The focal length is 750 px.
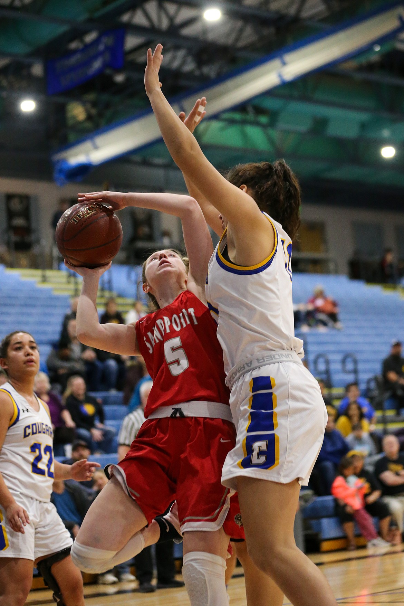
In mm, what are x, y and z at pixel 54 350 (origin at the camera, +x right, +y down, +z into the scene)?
(-1904, 615, 9695)

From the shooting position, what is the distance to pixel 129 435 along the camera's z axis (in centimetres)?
657

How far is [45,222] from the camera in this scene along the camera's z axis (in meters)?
19.6

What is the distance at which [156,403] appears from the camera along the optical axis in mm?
2980

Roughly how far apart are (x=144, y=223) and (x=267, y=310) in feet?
59.5

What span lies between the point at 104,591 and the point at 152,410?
12.7 feet

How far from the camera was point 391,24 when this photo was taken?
427 inches

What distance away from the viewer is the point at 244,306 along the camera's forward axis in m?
2.67

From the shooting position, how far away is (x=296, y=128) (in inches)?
691

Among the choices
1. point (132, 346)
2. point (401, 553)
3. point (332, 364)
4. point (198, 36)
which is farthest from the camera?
point (198, 36)

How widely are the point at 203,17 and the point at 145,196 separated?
1174 cm

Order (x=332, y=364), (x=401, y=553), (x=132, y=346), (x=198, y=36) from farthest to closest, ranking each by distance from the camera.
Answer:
(x=198, y=36) → (x=332, y=364) → (x=401, y=553) → (x=132, y=346)

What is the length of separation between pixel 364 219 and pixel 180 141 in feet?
75.9

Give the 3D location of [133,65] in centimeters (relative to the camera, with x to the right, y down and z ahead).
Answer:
(-152, -524, 1664)

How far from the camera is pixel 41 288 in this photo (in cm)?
1359

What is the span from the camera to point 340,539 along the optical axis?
8.49 metres

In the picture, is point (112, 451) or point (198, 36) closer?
point (112, 451)

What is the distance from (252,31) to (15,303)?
7.93 meters

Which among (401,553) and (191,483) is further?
(401,553)

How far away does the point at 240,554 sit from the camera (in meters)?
3.22

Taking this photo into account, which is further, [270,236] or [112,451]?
[112,451]

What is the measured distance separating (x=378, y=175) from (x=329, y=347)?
8909mm

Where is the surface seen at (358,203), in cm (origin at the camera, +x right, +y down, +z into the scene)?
(517, -330, 2495)
